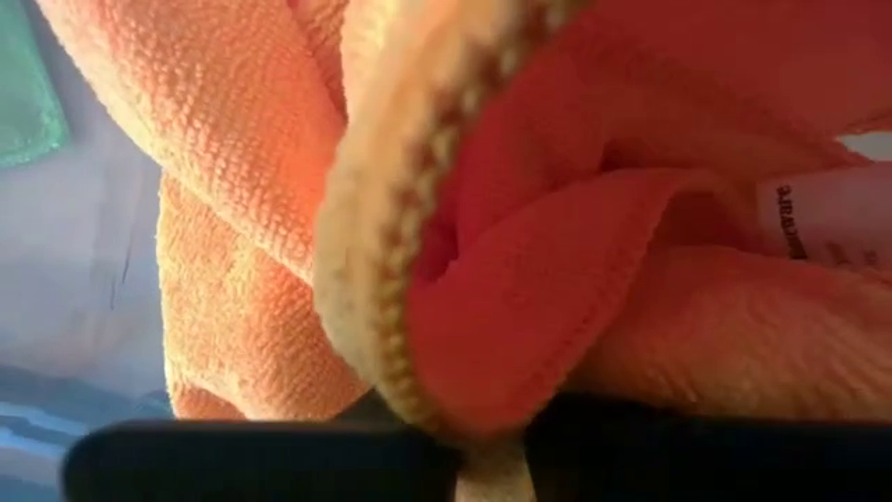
How far laterally do the gripper fingers have to travel to be aligned with the orange towel at (586, 251)?

0.5 inches to the right

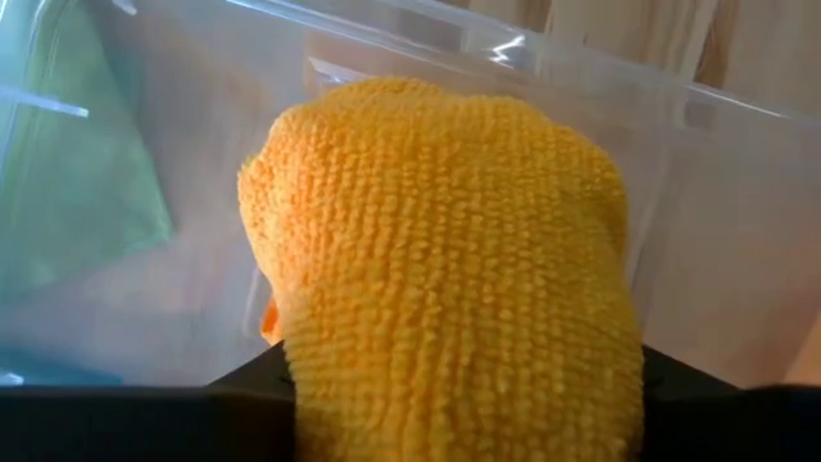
How far laterally do the gripper fingers have to travel to be aligned with the orange towel at (449, 257)?

0.2 inches to the left

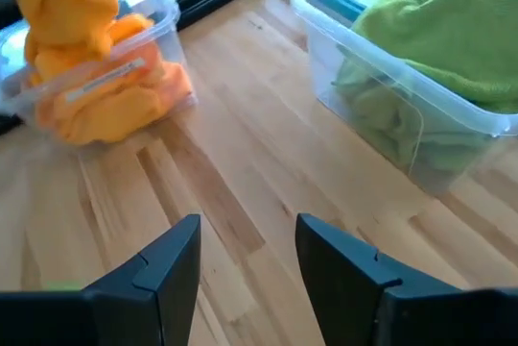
How far laterally do the gripper fingers have to travel to be aligned with the held cloth at (68, 28)?

7.8 inches to the left

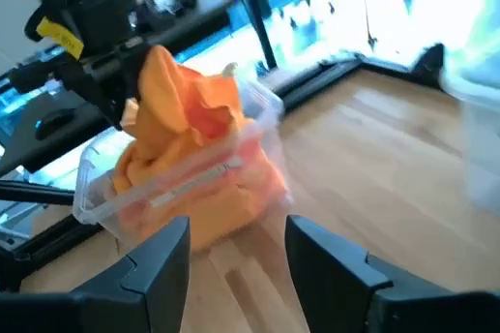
How far laterally do the gripper fingers have to travel to be aligned with the orange towel at (179, 92)?

1.9 inches to the left

